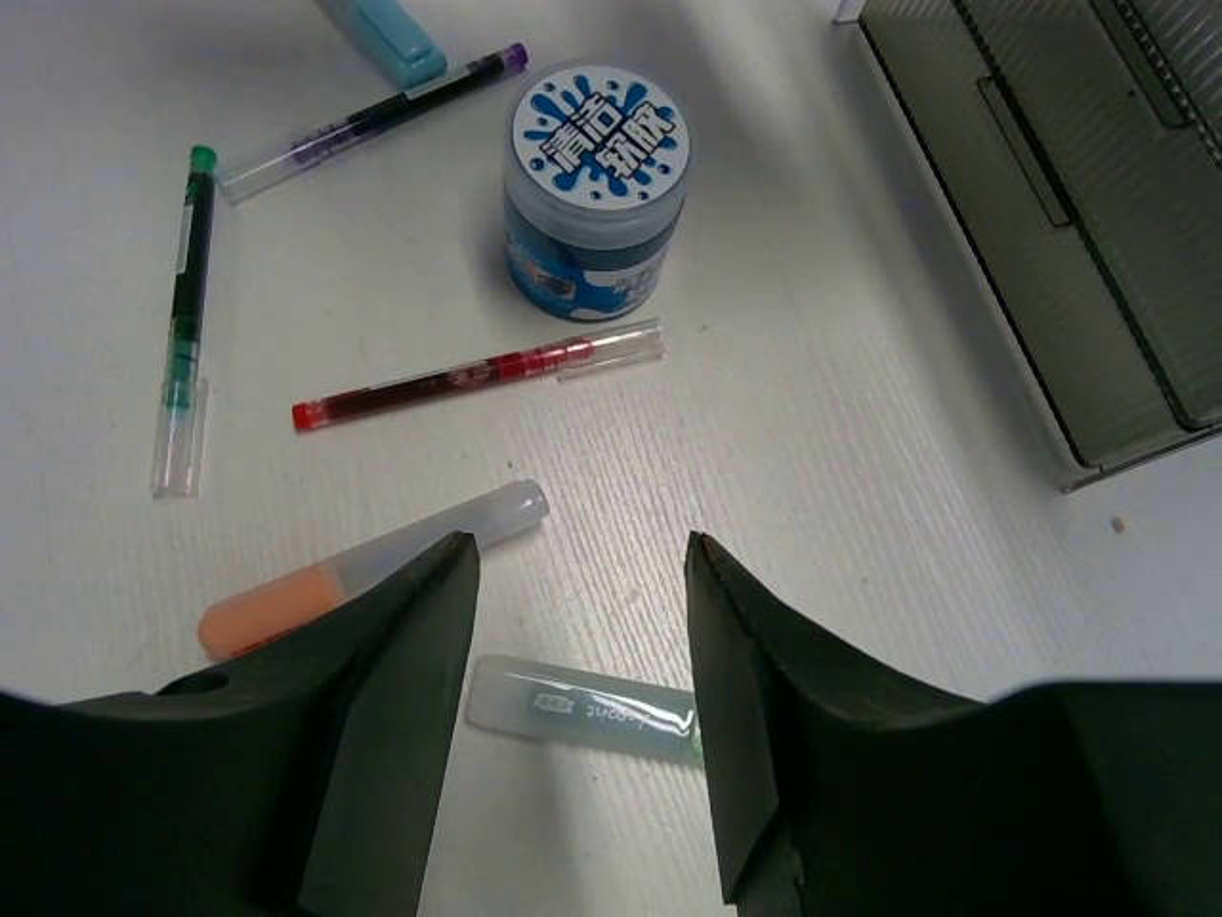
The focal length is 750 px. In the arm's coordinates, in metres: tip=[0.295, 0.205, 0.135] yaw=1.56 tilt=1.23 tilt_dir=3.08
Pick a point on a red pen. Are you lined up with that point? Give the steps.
Red pen: pixel (621, 344)
Going straight down, the gripper lands at: (545, 629)
Error right in the image ≈ 0.025 m
Error up in the image ≈ 0.109 m
Image right, in the arm's axes = (cos(yaw), sin(yaw)) = (cos(1.56), sin(1.56)) = (0.011, 1.000)
Image up, in the arm's axes = (-sin(yaw), cos(yaw)) = (-1.000, 0.011)
Move = error right × image right + error up × image up = 0.025 × (0.011, 1.000) + 0.109 × (-1.000, 0.011) = (-0.109, 0.026) m
Goal = tip + move = (0.295, 0.205) + (-0.109, 0.026) = (0.186, 0.231) m
Distance to move = √((-0.109)² + 0.026²) = 0.112 m
Lined up (within 0.02 m)? 0.112 ≥ 0.02, so no
